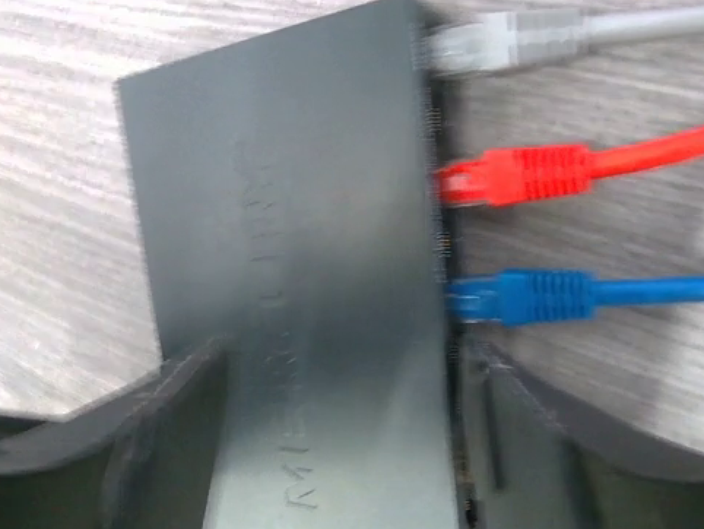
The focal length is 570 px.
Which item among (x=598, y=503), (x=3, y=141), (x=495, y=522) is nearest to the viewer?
(x=598, y=503)

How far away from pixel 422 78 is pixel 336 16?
1.03 inches

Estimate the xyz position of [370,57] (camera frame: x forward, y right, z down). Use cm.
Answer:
(13.4, 0.4, -4.8)

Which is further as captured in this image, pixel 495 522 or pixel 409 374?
pixel 409 374

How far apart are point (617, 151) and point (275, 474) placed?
124 mm

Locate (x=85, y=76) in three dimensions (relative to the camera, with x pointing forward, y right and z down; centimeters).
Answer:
(21.9, -10.1, -7.1)

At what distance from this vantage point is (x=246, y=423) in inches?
6.52

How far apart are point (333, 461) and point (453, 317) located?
5.1 cm

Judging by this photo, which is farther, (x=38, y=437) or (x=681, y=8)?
(x=681, y=8)

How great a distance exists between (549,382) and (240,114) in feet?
0.360

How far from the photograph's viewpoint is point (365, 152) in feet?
0.452

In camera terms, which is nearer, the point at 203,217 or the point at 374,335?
the point at 374,335

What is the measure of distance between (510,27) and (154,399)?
0.372ft

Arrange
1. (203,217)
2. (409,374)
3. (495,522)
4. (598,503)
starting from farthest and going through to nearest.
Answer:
(203,217) → (409,374) → (495,522) → (598,503)

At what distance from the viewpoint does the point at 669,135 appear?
0.131 metres

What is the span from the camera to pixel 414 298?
0.139m

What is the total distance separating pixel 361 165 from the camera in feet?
0.455

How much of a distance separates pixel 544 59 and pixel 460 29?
0.021 meters

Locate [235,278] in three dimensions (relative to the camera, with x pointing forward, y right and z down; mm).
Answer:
(162, -33, 4)

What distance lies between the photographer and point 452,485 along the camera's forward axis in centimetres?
13.8

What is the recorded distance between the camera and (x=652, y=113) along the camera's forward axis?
0.132 m

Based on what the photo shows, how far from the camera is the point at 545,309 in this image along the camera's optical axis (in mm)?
137

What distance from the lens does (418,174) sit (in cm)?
13.4
